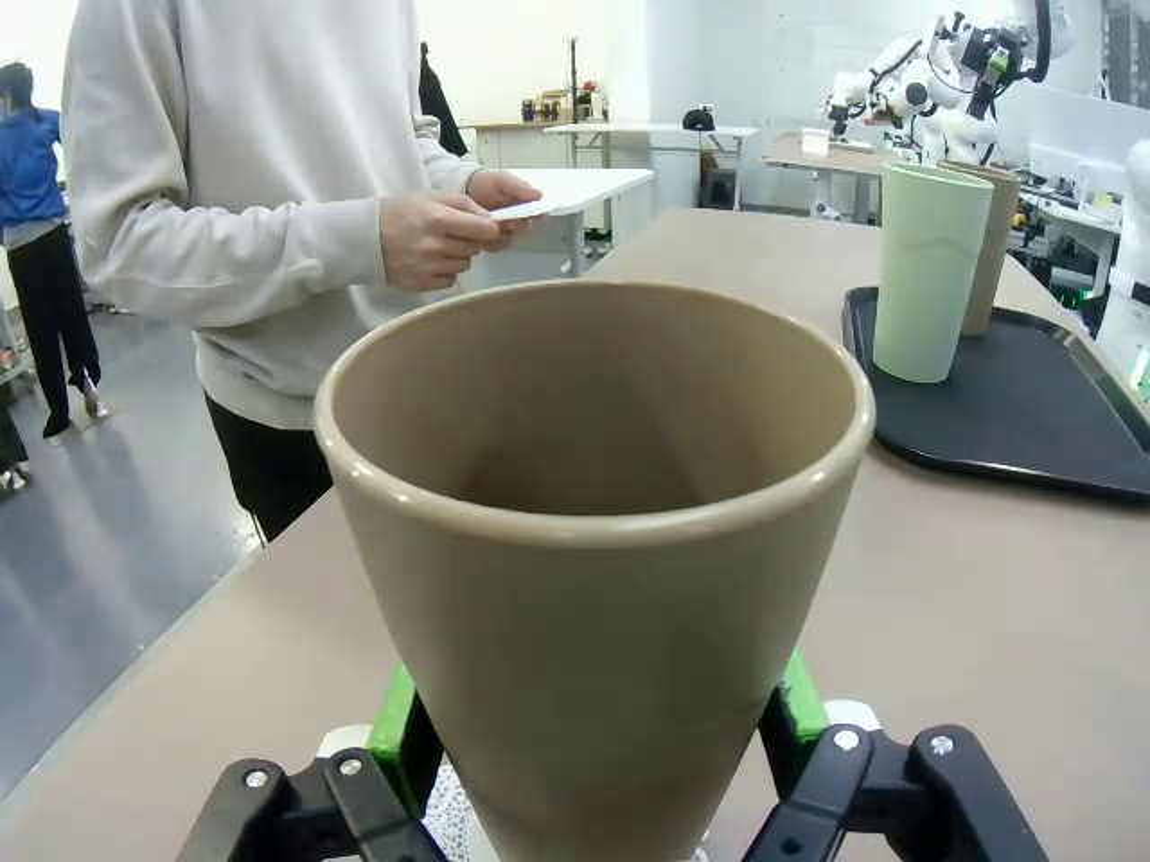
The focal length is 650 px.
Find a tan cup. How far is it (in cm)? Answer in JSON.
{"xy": [593, 476], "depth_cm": 12.9}
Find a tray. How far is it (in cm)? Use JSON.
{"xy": [1028, 412], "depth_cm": 41.1}
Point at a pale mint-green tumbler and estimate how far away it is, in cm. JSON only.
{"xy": [937, 207], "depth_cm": 37.5}
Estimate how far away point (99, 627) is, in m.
1.372
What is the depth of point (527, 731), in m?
0.079
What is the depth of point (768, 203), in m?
4.429
